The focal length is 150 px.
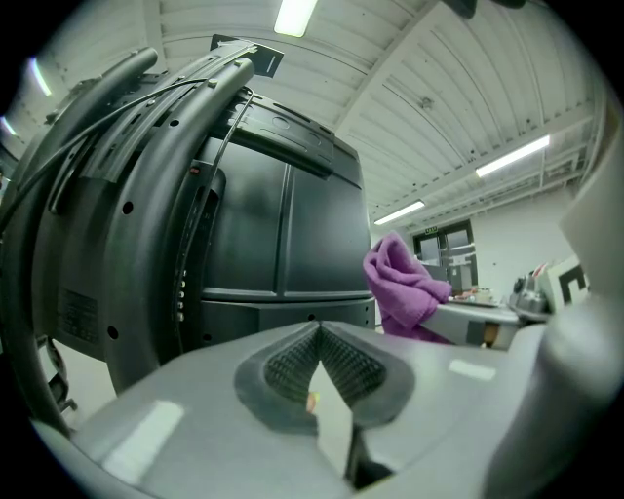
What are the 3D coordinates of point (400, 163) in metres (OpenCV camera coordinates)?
(1.236, -1.241, 1.806)

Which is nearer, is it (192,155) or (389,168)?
(192,155)

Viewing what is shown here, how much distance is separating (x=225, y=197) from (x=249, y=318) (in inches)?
7.81

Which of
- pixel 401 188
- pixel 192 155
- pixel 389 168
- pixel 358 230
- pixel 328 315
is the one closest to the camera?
pixel 192 155

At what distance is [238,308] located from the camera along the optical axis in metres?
0.19

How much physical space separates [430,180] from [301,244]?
9.508 ft

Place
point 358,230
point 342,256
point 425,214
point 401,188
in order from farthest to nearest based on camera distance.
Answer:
point 425,214
point 401,188
point 358,230
point 342,256

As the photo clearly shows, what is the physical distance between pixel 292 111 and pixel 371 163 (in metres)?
2.10

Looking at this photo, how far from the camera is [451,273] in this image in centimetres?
277.4

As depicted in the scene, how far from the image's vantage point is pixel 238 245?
218mm

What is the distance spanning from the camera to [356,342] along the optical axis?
72 millimetres

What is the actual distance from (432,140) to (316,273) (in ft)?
7.48

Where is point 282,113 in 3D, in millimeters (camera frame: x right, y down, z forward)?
(-61, -246, 210)

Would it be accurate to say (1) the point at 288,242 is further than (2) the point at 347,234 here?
No

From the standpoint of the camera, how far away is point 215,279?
0.19 m

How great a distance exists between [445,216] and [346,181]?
3.99 metres

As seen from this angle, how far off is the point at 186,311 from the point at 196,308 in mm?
14

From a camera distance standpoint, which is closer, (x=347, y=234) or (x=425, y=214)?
(x=347, y=234)

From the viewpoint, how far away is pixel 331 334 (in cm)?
8.9

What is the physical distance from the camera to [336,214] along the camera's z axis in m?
0.35

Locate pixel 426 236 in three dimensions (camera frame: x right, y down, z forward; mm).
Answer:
(2999, -313, 3431)

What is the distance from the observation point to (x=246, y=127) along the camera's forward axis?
169mm

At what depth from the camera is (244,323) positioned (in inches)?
7.28
